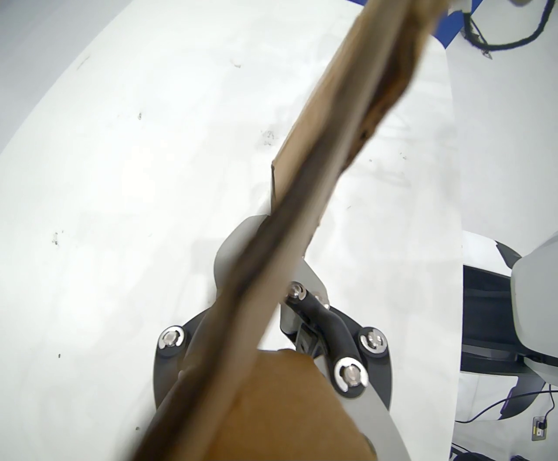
Who is nearer to the camera, the point at (183, 321) or the point at (191, 159)? -> point at (183, 321)
What distance is the point at (467, 54) from the camera at (centimetres)? Roughly is fine. Number only. -> 173
What's the z-distance of the point at (165, 294) from the camera (centimetres)? Roughly is fine. Number only. -> 20
